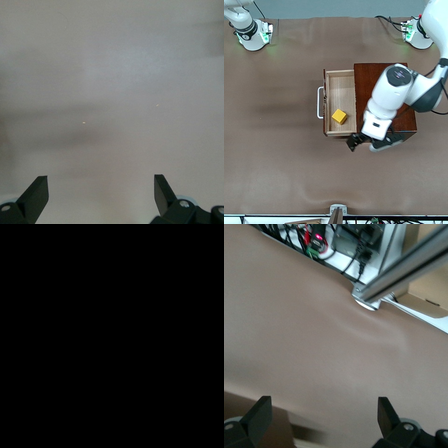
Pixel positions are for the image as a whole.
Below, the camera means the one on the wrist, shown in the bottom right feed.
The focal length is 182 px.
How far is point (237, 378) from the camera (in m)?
0.365
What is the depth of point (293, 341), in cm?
40.9
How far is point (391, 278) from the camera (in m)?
0.306
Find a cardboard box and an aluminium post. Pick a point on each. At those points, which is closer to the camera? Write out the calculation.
Cardboard box: pixel (432, 284), depth ≈ 47.5 cm
Aluminium post: pixel (409, 266), depth ≈ 25.8 cm
Depths: 25.8 < 47.5
Closer to the camera: aluminium post
